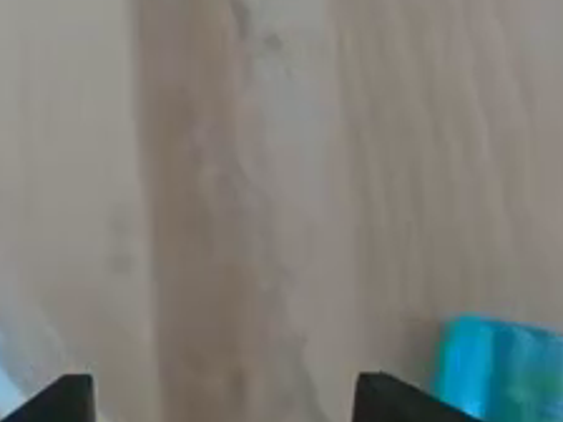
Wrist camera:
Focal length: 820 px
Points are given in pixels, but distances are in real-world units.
how far between the spot at pixel x=26, y=390 and the spot at pixel x=451, y=275 -> 9.7 cm
Please tell me the depth of the spot at pixel x=26, y=390 as seen from the camera. -> 15.4 cm
How far is the spot at pixel x=235, y=237 from me, looking through this camera? -> 17.4 cm
Distance from the spot at pixel x=219, y=297 to the spot at pixel x=74, y=302? -> 3.1 cm
In three-dimensional space, how far apart are the spot at pixel x=305, y=388 and the spot at pixel x=235, y=237? -> 3.5 cm
